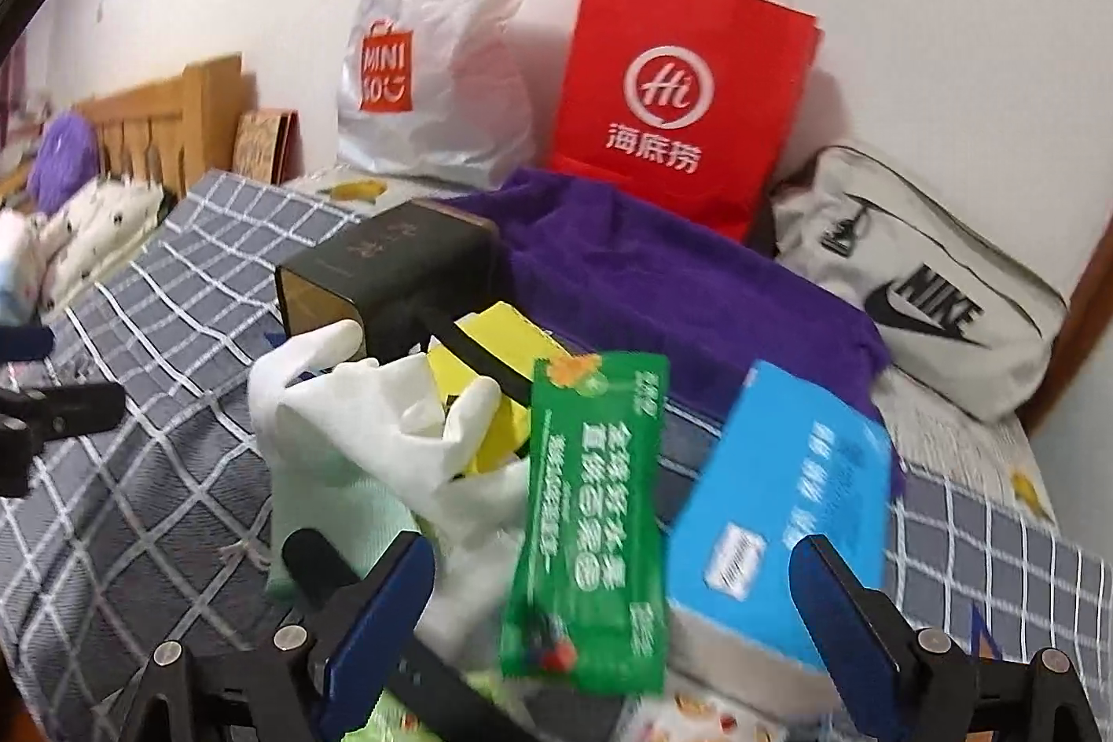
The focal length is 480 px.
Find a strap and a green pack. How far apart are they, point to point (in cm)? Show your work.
Strap: at (477, 705), depth ≈ 11.8 cm
Green pack: at (591, 524), depth ≈ 15.7 cm
Gap in the image plane ≈ 5.8 cm
Depth gap = 15.7 − 11.8 = 3.9 cm
Straight-line distance = √(gap in the image plane² + depth gap²) = √(5.8² + 3.9²) = 7.0 cm
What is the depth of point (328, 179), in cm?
43.8
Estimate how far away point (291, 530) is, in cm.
15.4
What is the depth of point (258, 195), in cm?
34.4
